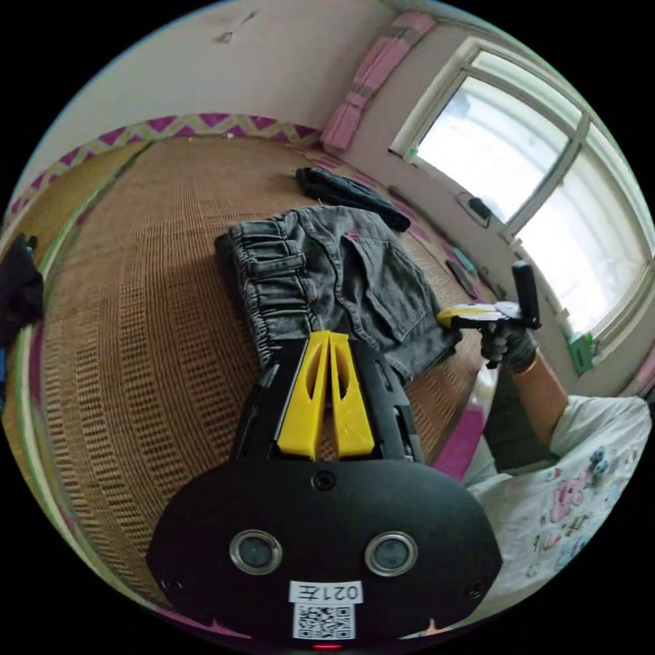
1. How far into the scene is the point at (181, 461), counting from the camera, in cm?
11.8 centimeters
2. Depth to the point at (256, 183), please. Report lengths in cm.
45.2 centimeters
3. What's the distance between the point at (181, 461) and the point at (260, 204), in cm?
50.2 centimeters
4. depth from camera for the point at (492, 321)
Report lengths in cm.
27.6 centimeters
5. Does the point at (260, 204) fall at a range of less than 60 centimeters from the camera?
yes
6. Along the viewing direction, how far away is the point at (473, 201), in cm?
96.0 centimeters
